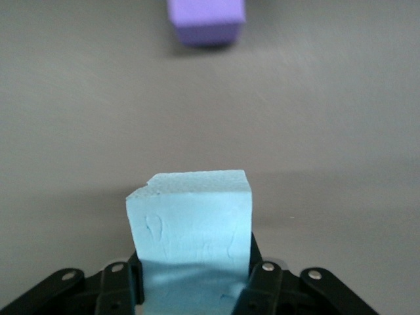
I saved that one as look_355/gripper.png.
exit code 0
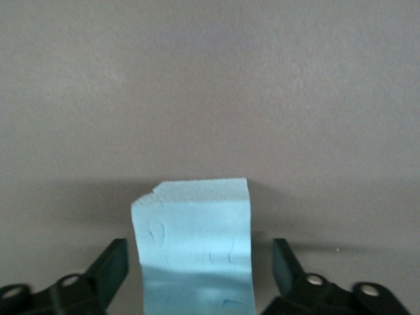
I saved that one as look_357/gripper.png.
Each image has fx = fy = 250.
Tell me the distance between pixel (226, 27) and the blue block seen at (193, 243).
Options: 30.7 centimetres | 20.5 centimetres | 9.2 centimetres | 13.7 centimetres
13.7 centimetres
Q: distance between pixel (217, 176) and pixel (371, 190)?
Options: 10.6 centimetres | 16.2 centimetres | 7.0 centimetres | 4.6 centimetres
10.6 centimetres
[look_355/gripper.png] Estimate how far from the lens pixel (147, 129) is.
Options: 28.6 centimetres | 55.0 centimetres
28.6 centimetres
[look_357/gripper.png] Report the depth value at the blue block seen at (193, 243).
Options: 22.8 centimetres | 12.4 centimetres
12.4 centimetres
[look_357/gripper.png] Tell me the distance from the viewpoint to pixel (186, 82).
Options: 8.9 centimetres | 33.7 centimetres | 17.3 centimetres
17.3 centimetres
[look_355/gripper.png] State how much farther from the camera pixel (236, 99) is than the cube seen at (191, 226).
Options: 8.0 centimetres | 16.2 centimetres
16.2 centimetres
